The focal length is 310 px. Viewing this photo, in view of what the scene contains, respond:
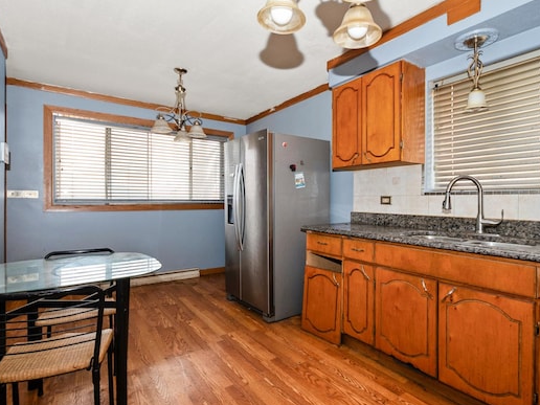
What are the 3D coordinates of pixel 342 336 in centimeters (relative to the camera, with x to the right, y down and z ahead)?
(58, 106, 241)

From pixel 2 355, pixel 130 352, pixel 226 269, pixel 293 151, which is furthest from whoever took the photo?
pixel 226 269

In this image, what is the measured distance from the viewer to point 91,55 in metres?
2.87

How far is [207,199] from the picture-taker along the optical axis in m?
4.77

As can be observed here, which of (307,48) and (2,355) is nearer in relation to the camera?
(2,355)

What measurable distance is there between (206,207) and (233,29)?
9.17ft

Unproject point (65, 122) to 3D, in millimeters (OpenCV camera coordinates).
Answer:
(-2394, -941, 3807)

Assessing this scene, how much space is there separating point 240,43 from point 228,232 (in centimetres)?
194

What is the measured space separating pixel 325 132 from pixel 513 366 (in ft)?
8.81

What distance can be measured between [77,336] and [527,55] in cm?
311

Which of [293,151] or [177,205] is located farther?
[177,205]

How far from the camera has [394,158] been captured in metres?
2.31

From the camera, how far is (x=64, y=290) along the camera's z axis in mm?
1417

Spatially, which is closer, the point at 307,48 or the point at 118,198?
the point at 307,48

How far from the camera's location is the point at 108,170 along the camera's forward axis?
4.05 meters

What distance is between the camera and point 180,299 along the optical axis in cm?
362

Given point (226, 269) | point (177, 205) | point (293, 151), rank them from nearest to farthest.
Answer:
point (293, 151)
point (226, 269)
point (177, 205)

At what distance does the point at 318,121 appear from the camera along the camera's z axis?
3.60 m

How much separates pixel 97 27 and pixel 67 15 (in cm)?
19

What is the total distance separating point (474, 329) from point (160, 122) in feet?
9.47

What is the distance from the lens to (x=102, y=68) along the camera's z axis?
3144 millimetres

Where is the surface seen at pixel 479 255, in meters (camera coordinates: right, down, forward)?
(1.09, 0.28, 1.52)

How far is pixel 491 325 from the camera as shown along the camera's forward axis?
149cm
